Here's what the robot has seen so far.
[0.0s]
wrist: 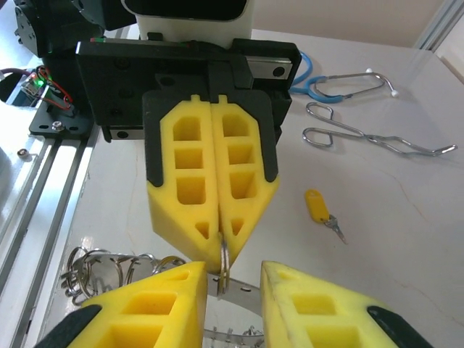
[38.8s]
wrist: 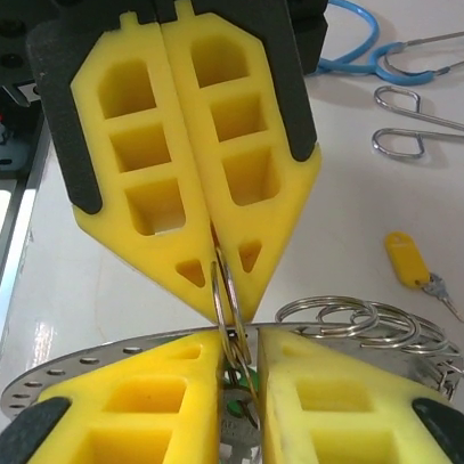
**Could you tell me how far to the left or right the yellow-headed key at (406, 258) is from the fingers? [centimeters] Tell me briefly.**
About 12.0 centimeters to the right.

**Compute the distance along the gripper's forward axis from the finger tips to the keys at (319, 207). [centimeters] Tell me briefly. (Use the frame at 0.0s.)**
Roughly 22.0 centimeters ahead of the tips.

